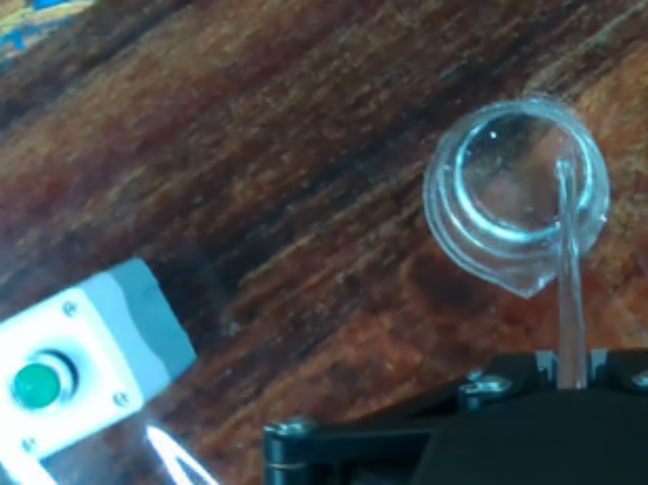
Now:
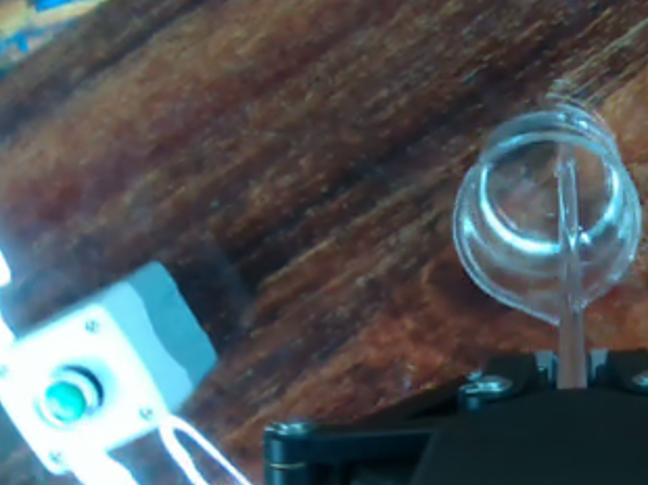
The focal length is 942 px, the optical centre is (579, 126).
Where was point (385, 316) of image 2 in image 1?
[364, 314]
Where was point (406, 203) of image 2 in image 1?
[386, 199]
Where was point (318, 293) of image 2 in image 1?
[298, 289]
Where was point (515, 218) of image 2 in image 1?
[493, 208]
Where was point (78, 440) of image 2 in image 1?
[52, 425]
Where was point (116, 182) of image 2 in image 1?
[102, 178]
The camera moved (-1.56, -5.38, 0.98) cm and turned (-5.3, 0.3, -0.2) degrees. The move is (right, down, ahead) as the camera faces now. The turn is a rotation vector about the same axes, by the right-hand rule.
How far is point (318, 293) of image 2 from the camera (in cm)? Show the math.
Match in image 1: (298, 289)
Lens distortion: small
Corrected for the turn = (298, 289) rotated by (5.3, -0.3, 0.2) degrees = (295, 200)
Disparity in y = 200 - 293 = -93 px
Pixels from centre = 200 - 126 = 74 px
Depth = (focal length × move down - pixels from centre × move ahead) / disparity = (942 × (-5.38) - 74 × 0.98) / (-93) = (-5067.96 - 72.52) / (-93) = -5140.48 / (-93) = 55.3 cm
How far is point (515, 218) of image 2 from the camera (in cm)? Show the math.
Match in image 1: (493, 208)
Lens distortion: small
Corrected for the turn = (493, 208) rotated by (5.3, -0.3, 0.2) degrees = (488, 120)
Disparity in y = 120 - 218 = -98 px
Pixels from centre = 120 - 126 = -6 px
Depth = (focal length × move down - pixels from centre × move ahead) / disparity = (942 × (-5.38) - (-6) × 0.98) / (-98) = (-5067.96 - (-5.88)) / (-98) = -5062.08 / (-98) = 51.7 cm
